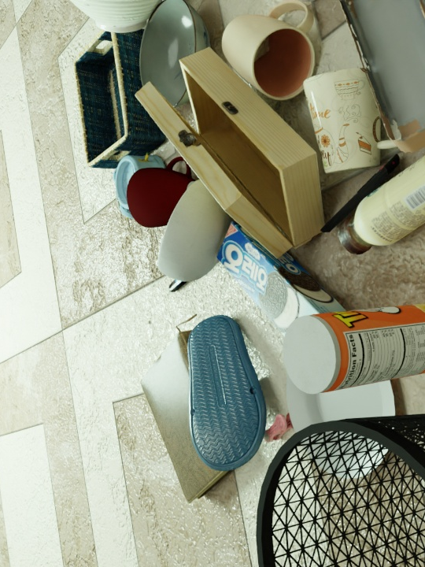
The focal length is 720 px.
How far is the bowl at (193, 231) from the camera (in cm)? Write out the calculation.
Endpoints: (202, 181), (170, 277)
Real size: about 13.2 cm
Size in the image = sqrt((202 - 170)^2 + (277 - 181)^2) = 101 px
Distance = focal length * real size / size in the image = 720 * 13.2 / 101 = 94.1 cm
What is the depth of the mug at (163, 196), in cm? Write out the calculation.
Endpoints: (182, 157), (140, 225)
Real size: about 11.3 cm
Size in the image = sqrt((182 - 140)^2 + (225 - 157)^2) = 80 px
Distance = focal length * real size / size in the image = 720 * 11.3 / 80 = 101.7 cm
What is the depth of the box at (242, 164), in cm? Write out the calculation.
Endpoints: (149, 83), (308, 241)
Real size: about 26.7 cm
Size in the image = sqrt((308 - 149)^2 + (241 - 83)^2) = 224 px
Distance = focal length * real size / size in the image = 720 * 26.7 / 224 = 85.8 cm
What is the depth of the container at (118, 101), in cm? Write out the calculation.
Endpoints: (105, 31), (132, 155)
Real size: about 19.8 cm
Size in the image = sqrt((132 - 105)^2 + (155 - 31)^2) = 127 px
Distance = focal length * real size / size in the image = 720 * 19.8 / 127 = 112.3 cm
